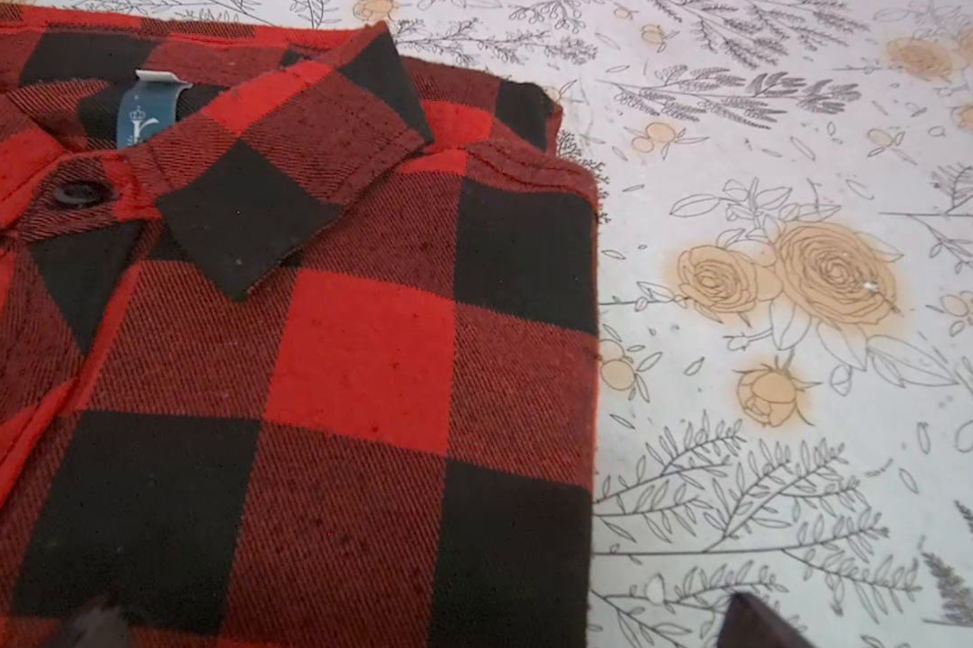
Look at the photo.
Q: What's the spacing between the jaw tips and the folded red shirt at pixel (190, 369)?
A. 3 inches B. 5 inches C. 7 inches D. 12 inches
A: A.
